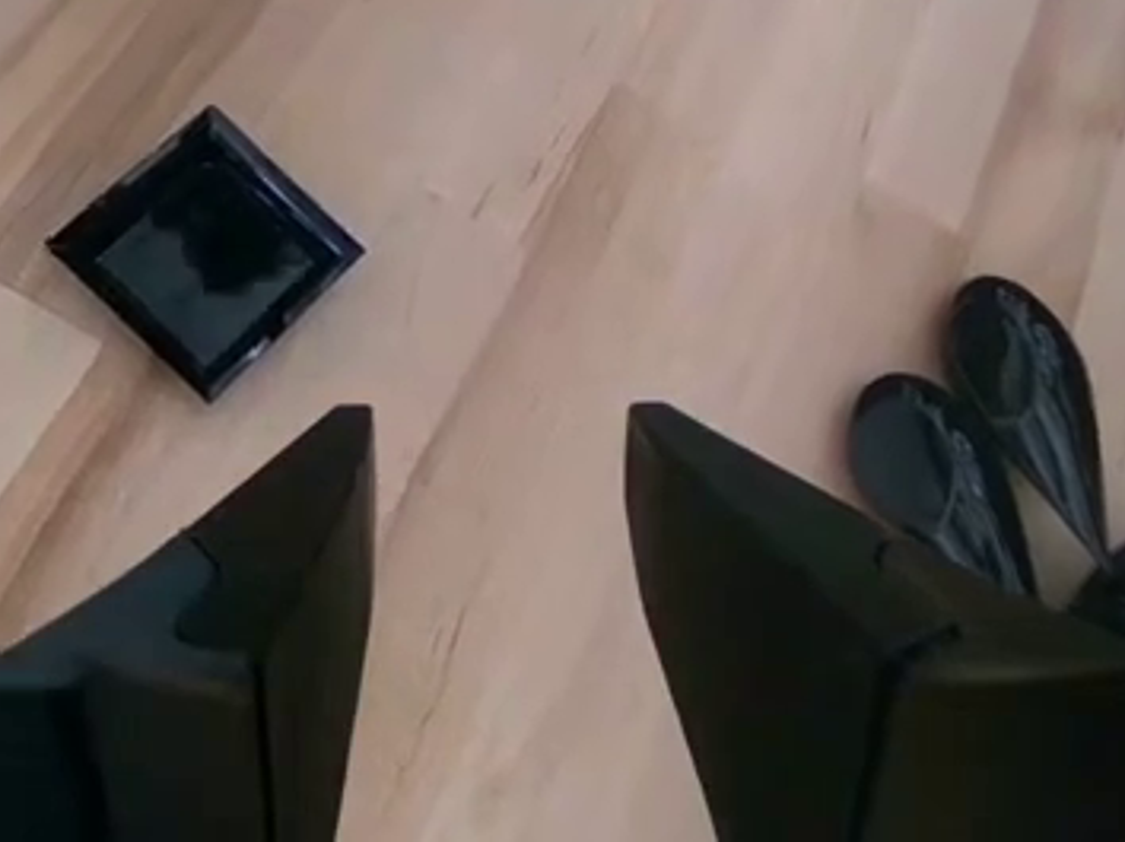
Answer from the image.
Question: Would a ruler show the small glossy black square plate as wider than 100 mm?
[A] No
[B] Yes
Answer: [A]

Question: So how far away from us is the small glossy black square plate in this picture?
[A] 467 mm
[B] 292 mm
Answer: [B]

